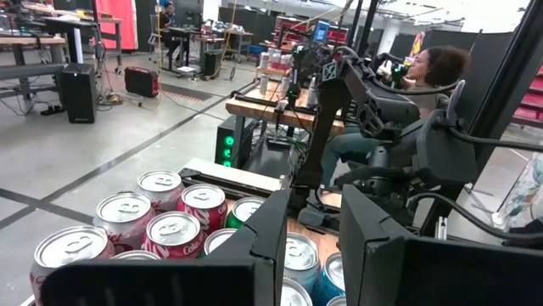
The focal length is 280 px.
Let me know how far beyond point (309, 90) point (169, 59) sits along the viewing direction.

3.45 metres

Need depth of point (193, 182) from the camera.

0.86 metres

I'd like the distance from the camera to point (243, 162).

2.48 metres

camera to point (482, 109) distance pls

0.61 metres

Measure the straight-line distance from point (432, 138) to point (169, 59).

5.97 metres

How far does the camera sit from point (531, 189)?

2.26 metres

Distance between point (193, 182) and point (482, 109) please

0.78 metres

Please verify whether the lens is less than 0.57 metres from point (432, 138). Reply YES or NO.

YES

